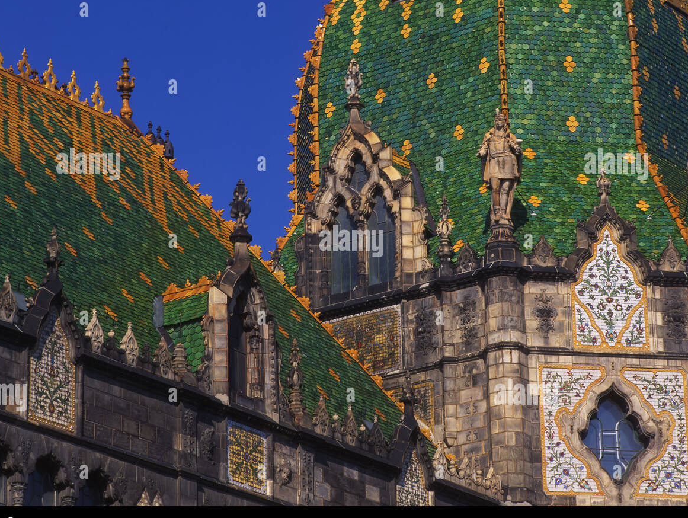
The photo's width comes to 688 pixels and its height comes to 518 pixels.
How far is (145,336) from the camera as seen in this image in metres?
47.3

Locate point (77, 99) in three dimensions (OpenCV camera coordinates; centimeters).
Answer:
(-679, -406, 5620)

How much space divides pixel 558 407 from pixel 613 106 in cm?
1070

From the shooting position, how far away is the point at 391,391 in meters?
57.4

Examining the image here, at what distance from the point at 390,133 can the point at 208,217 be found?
9281 mm

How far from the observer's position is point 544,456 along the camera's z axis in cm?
5521

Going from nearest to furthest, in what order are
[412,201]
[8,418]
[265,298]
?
[8,418] < [265,298] < [412,201]

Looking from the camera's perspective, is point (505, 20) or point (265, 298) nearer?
point (265, 298)

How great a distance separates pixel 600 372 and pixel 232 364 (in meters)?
12.4

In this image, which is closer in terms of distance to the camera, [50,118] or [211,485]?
[211,485]

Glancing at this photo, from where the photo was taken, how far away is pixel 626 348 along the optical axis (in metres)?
56.5

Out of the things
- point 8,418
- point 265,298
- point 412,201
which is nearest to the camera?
point 8,418

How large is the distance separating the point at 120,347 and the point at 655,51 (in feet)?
81.9

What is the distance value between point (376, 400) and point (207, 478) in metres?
9.86

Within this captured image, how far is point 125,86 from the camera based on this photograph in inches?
2333

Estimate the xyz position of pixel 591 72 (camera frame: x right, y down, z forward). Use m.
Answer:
(7.04, -5.33, 62.75)

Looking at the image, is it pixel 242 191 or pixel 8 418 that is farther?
pixel 242 191

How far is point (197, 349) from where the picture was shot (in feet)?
156

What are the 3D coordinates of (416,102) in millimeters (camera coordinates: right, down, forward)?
(2085, -4503, 63514)

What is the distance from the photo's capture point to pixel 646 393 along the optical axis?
184 feet

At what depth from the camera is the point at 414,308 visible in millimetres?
58458

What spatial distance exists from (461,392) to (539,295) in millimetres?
3222

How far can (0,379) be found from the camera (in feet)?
134
